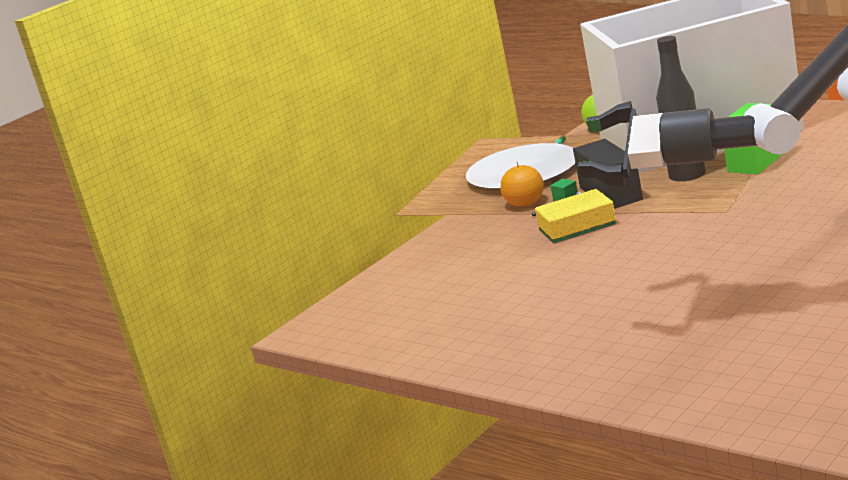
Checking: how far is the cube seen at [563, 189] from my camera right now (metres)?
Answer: Approximately 2.16 m.
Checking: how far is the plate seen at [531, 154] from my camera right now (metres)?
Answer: Approximately 2.40 m.
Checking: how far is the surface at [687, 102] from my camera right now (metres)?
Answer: Approximately 2.10 m.
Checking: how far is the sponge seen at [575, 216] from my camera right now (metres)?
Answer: Approximately 2.03 m.
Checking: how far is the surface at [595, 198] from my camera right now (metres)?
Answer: Approximately 2.06 m.
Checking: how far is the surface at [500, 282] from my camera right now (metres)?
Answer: Approximately 1.96 m.
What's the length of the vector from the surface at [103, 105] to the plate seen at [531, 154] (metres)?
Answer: Approximately 0.77 m.
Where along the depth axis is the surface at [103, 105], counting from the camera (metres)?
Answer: Approximately 2.05 m.
